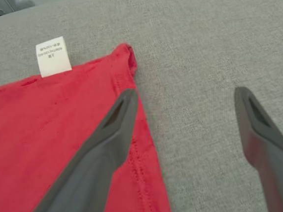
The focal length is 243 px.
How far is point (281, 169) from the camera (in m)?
0.068
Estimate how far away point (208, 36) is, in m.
0.247
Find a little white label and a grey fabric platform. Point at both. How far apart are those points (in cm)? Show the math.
Little white label: pixel (52, 56), depth ≈ 21.5 cm
Grey fabric platform: pixel (256, 46), depth ≈ 23.4 cm
Offset in the image plane ≈ 18.8 cm
Depth offset = 23.4 − 21.5 = 1.9 cm
Straight-line distance = √(offset in the image plane² + depth offset²) = √(18.8² + 1.9²) = 18.9 cm
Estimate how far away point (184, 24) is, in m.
0.262
